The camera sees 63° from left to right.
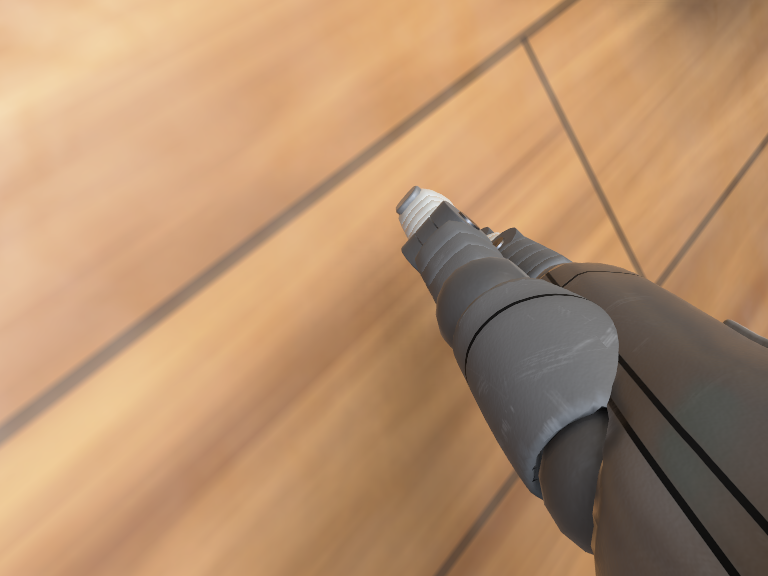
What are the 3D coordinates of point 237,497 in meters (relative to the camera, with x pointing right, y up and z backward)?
(-0.045, -0.064, -0.191)

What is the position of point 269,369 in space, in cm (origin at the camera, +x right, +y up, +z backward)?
(-3.7, -2.6, -19.8)

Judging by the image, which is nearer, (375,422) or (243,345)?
(243,345)

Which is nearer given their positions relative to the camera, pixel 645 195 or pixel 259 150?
pixel 259 150

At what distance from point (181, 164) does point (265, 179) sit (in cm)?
2.7

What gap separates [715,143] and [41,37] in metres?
0.333

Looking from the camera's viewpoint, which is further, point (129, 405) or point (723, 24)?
point (723, 24)

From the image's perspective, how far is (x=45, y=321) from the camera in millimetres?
164

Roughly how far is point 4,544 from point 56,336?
2.10 inches

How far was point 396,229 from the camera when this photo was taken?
227 mm

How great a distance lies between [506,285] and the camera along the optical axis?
0.321 ft

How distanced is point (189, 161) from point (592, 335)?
0.142 m

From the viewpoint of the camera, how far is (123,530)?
0.566 feet

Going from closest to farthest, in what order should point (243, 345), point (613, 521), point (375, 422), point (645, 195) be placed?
point (613, 521) → point (243, 345) → point (375, 422) → point (645, 195)

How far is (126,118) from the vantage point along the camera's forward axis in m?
0.178

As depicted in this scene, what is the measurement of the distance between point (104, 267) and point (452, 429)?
13.6 cm

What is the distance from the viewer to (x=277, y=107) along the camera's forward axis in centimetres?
20.3

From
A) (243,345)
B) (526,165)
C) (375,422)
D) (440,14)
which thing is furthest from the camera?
(526,165)

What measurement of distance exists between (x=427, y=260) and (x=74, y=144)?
110 mm

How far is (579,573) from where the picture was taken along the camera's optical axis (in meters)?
0.273

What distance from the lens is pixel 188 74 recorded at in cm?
18.8

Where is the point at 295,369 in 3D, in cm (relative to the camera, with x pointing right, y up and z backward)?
(-2.9, -2.7, -20.3)

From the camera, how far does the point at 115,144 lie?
176 millimetres
